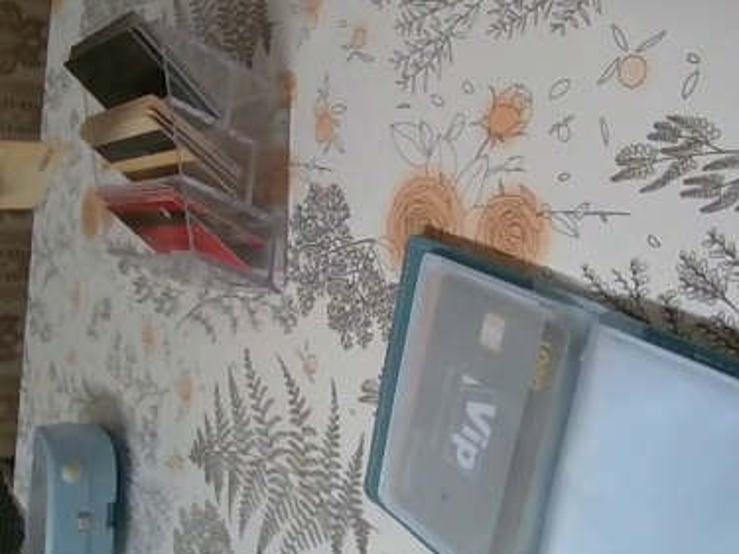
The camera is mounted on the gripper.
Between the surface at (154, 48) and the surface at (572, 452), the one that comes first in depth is the surface at (572, 452).
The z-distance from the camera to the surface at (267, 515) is 372 millimeters.
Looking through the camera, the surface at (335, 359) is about 326 millimeters away.
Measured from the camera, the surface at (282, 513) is 361 millimeters away.
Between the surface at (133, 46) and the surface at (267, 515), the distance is 222 millimeters.
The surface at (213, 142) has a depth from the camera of 332 millimeters.
